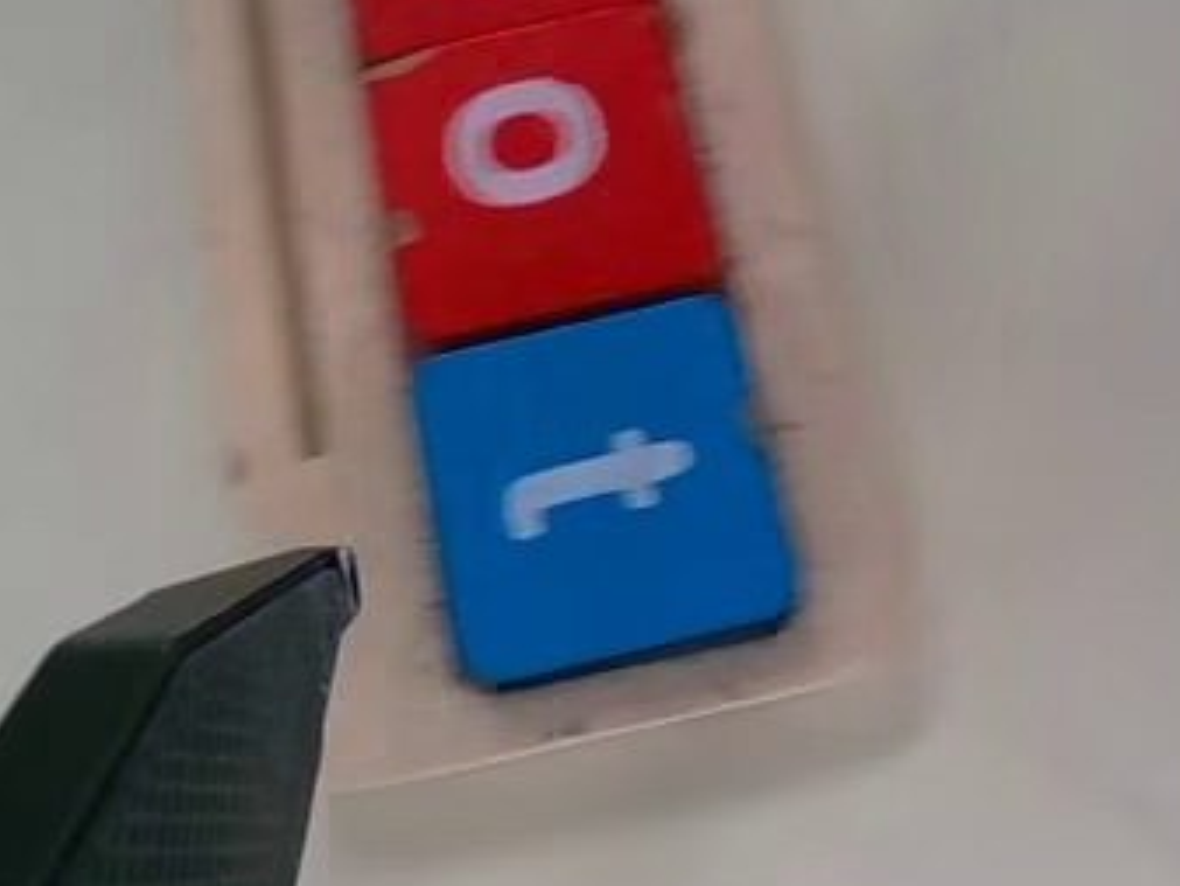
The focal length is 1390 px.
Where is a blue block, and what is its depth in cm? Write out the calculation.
Location: (611, 527)
Edges: (566, 328), (637, 657)
Size in the image = √((637 − 566)² + (657 − 328)²) = 337 px
Physical size ≈ 3.1 cm
Depth = focal length × physical size ÷ size in the image = 1390 × 3.1 ÷ 337 = 12.8 cm
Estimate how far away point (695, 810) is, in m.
0.133
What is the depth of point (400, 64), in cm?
13.9
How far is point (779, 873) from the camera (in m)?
0.132
